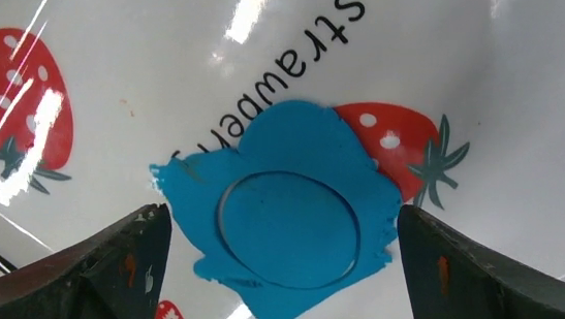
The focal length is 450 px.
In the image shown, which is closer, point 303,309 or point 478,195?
point 478,195

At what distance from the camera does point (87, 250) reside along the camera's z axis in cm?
10.1

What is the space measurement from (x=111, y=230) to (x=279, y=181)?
3.34 inches

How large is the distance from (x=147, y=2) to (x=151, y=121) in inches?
1.97

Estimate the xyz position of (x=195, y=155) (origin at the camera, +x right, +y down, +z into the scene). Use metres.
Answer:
(-0.038, -0.002, 0.196)

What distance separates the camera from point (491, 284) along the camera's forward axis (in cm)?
8.1

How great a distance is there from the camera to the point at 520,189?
6.64 inches

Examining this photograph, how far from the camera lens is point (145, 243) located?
12.5 centimetres

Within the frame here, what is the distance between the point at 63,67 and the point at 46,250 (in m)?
0.12

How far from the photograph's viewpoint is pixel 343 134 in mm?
173

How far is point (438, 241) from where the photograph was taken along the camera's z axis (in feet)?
0.35

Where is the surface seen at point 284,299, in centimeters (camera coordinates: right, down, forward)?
(0.1, 7.0, 22.4)

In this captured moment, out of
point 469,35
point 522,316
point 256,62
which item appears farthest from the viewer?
point 256,62

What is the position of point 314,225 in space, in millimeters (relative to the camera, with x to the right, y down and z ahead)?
(14, 29, 195)

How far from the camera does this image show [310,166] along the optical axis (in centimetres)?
18.2

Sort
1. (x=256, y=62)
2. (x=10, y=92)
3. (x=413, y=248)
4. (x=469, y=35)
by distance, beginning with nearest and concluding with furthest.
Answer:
(x=413, y=248)
(x=469, y=35)
(x=256, y=62)
(x=10, y=92)

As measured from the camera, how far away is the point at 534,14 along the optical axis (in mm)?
140

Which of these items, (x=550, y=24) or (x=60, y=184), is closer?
(x=550, y=24)

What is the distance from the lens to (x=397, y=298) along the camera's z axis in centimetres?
20.8

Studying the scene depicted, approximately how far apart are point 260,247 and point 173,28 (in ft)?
0.34

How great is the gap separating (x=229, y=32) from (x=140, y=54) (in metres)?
0.04

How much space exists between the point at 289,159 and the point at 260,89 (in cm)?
3.1

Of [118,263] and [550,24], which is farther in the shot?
[550,24]
